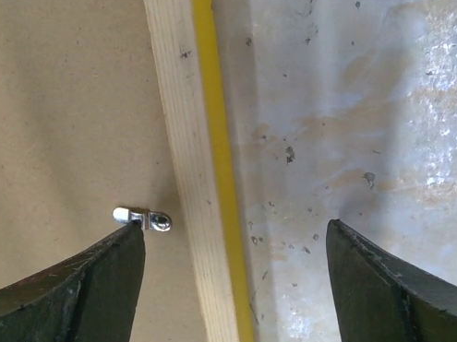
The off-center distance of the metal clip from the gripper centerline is 3.1 cm left.
